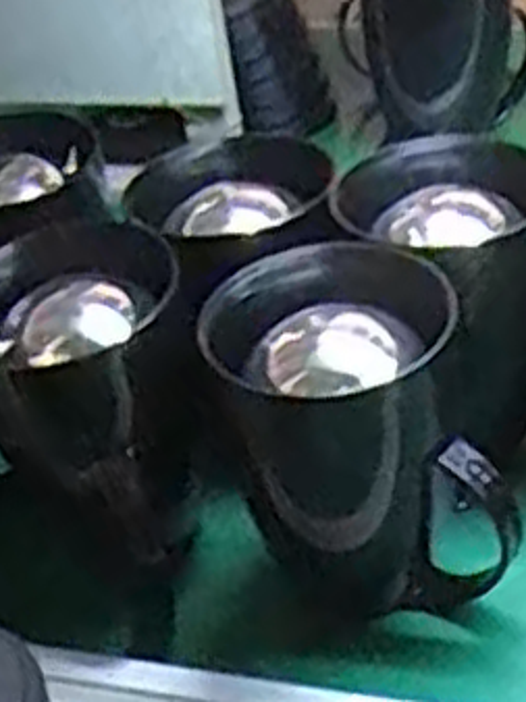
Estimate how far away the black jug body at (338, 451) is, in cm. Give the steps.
Endpoints: (323, 241), (433, 614)
Physical span ≈ 21.3 cm
Apparent span = √((433 - 323)² + (614 - 241)²) = 389 px
Focal length ≈ 1330 px
Depth = focal length · physical span / apparent span = 1330 · 21.3 / 389 = 72.8 cm
